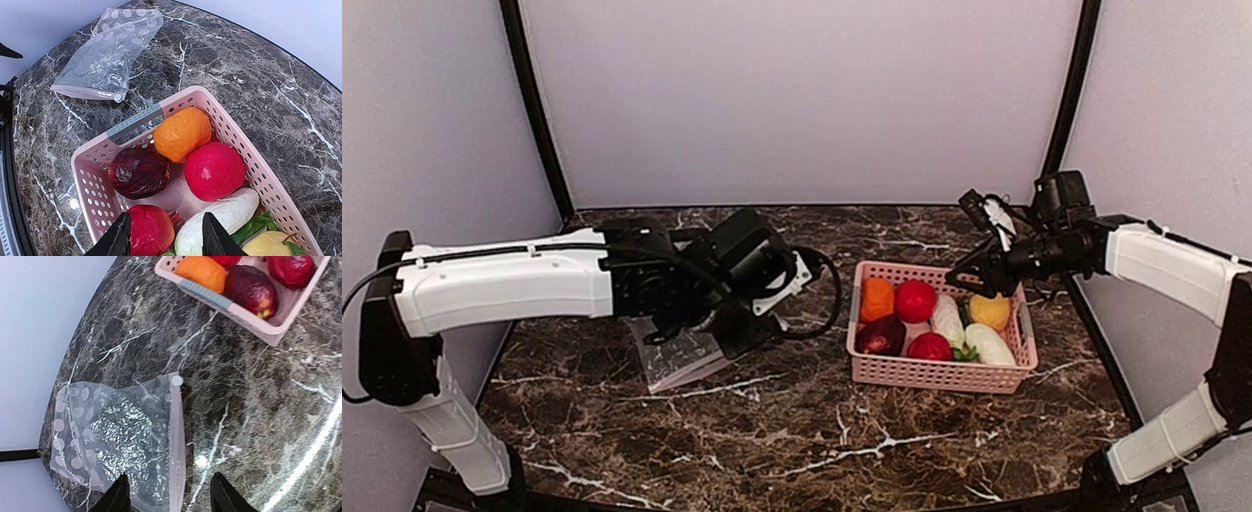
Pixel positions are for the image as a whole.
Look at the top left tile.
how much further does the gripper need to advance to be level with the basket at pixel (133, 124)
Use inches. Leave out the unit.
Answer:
6.0
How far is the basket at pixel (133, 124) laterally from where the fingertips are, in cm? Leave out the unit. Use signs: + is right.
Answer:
-4.3
